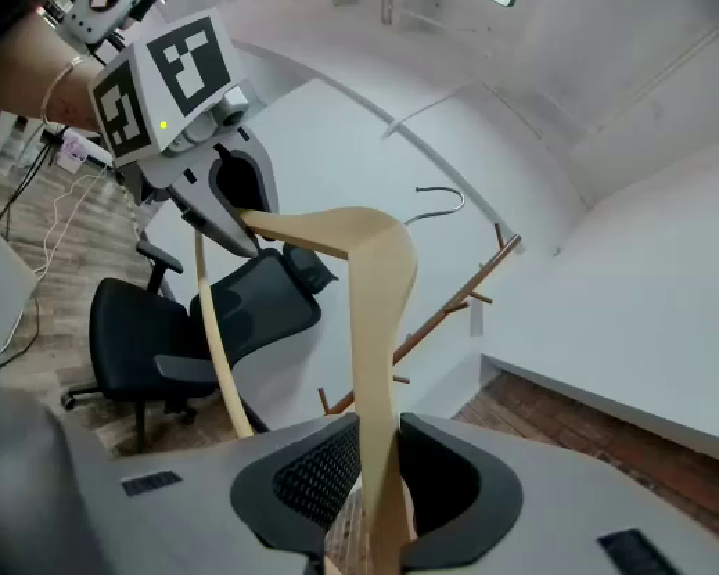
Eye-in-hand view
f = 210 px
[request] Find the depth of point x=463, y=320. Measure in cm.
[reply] The depth is 110.4 centimeters.
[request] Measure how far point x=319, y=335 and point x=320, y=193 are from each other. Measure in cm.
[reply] ~88.2 centimeters
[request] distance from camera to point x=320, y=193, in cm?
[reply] I'd say 130.0 centimeters.
